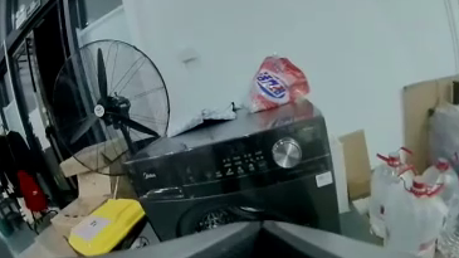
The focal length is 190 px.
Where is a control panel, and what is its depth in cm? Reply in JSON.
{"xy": [242, 160], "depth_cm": 44.6}
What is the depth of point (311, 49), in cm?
110.3
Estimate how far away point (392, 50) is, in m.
1.065
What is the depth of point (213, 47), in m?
1.125
